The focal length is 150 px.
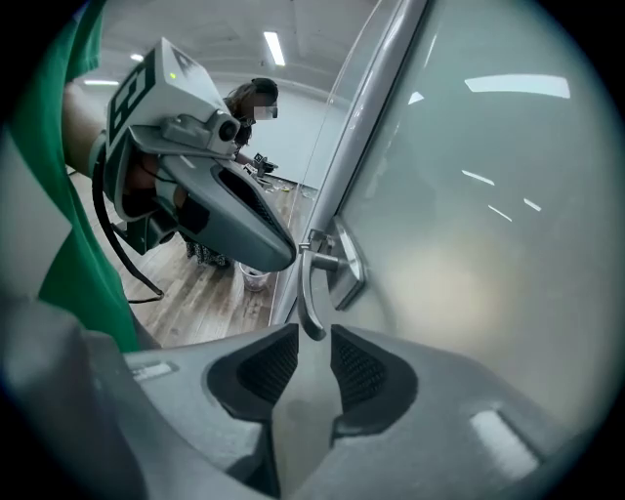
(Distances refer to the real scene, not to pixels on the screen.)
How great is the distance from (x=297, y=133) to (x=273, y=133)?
684 mm

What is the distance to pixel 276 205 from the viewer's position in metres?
2.812

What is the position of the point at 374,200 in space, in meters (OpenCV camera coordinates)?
(0.079, -0.065, 0.180)

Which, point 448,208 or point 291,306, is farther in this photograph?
point 291,306

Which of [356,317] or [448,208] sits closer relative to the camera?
[448,208]

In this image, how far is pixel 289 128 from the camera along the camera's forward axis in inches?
135.23

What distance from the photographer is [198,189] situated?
0.226 feet

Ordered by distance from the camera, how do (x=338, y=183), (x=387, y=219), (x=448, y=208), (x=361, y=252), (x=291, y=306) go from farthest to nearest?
(x=291, y=306) → (x=338, y=183) → (x=361, y=252) → (x=387, y=219) → (x=448, y=208)

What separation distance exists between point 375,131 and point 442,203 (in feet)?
0.579

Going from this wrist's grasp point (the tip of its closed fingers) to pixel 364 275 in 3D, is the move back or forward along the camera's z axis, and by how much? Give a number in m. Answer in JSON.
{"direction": "forward", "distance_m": 0.062}

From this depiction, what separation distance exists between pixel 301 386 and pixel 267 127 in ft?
16.743

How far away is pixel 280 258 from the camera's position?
9.6 centimetres

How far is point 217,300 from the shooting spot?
3.750 feet

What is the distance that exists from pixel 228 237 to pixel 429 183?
0.162 metres

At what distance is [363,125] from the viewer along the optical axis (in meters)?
0.181

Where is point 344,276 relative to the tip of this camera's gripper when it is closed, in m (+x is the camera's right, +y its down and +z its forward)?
(0.044, -0.020, 0.073)

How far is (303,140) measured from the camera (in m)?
3.596

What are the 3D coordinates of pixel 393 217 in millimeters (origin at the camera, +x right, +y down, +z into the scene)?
(84, -35, 145)

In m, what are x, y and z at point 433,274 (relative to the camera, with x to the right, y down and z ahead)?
(0.086, 0.018, 0.090)

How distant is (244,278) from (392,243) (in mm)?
1265

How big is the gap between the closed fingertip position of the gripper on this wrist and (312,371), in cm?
21.8

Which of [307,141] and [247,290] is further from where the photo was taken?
[307,141]

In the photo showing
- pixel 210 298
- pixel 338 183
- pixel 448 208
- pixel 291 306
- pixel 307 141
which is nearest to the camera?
pixel 448 208

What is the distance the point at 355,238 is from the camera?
8.06 inches

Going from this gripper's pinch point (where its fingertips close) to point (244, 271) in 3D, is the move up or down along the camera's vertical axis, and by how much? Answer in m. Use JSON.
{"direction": "down", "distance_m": 0.122}

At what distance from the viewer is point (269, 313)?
1.179m

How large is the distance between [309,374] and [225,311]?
3.831ft
